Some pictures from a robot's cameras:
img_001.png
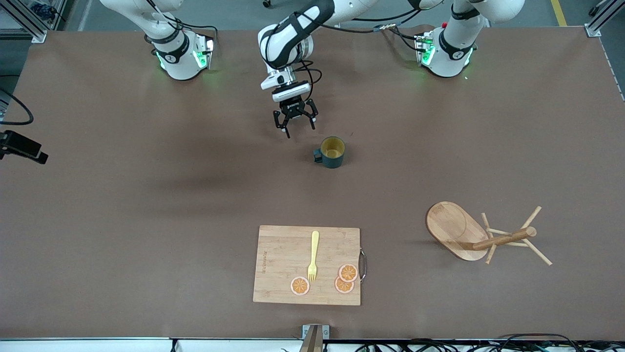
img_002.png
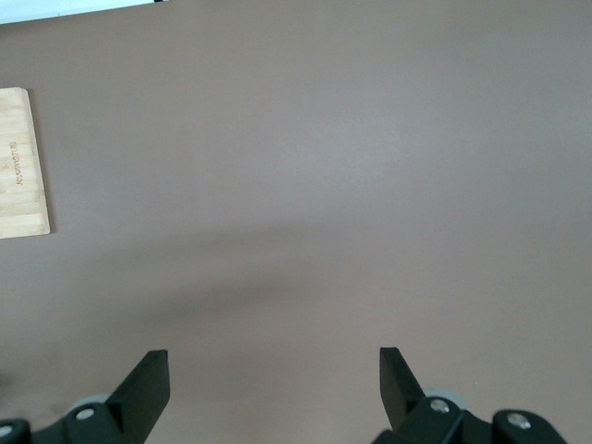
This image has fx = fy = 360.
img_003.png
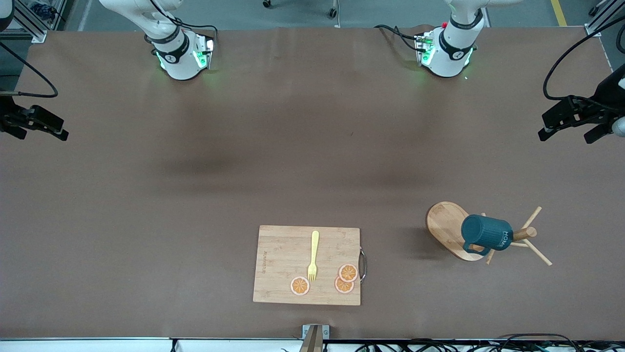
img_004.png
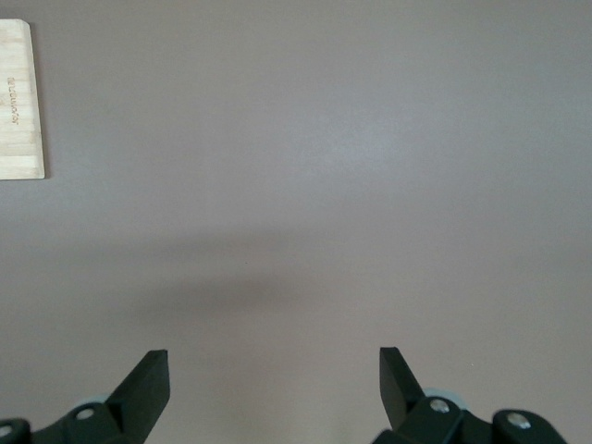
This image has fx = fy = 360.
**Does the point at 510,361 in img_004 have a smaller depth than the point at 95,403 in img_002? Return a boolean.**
False

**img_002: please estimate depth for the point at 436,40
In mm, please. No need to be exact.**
566

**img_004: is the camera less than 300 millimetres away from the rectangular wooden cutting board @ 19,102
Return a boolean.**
False

